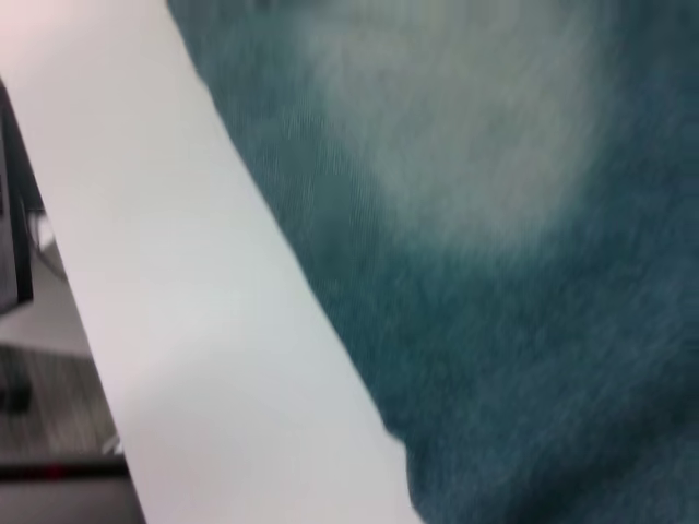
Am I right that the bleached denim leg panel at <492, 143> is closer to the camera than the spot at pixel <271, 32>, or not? Yes
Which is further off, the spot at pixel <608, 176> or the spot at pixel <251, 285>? spot at pixel <251, 285>
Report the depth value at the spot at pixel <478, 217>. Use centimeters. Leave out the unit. 23.1
